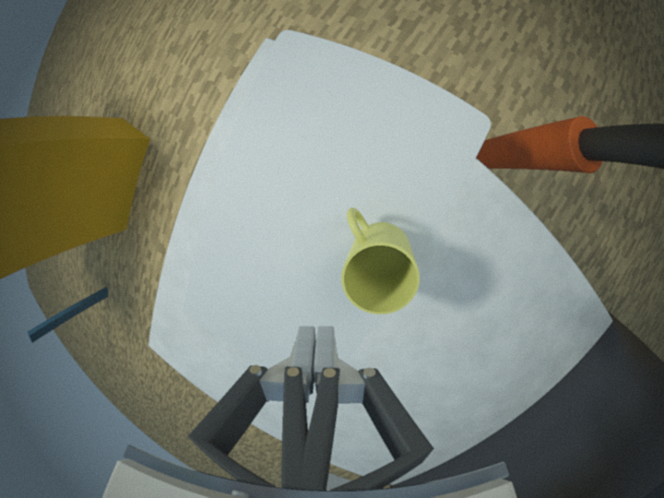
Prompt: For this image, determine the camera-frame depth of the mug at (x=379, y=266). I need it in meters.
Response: Approximately 0.371 m.

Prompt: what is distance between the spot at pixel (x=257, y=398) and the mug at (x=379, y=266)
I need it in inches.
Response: roughly 11.9 in

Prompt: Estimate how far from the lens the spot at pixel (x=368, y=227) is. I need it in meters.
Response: Roughly 0.333 m from the viewpoint.

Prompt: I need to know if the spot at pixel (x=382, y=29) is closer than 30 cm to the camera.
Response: No.

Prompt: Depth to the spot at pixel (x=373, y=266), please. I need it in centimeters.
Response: Maybe 37.3 cm.

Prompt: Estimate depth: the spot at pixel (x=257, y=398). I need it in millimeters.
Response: Looks like 89 mm.

